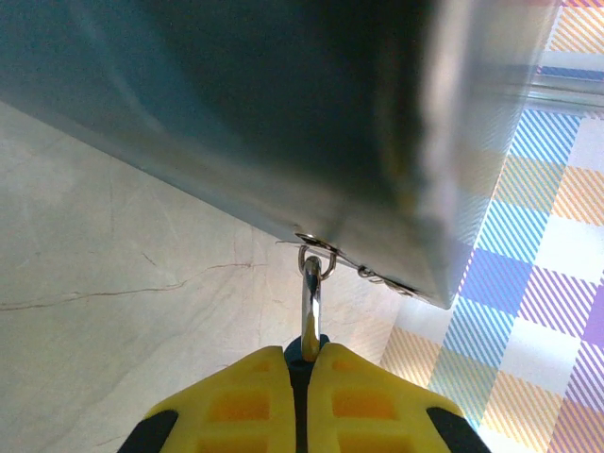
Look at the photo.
> Of the spot at pixel (182, 385) and the spot at pixel (562, 403), which one is farther from the camera?
the spot at pixel (562, 403)
> what depth is the spot at pixel (284, 326) at
about 19.9 cm
> The spot at pixel (28, 439) and the spot at pixel (562, 403): distance?
about 67.1 cm
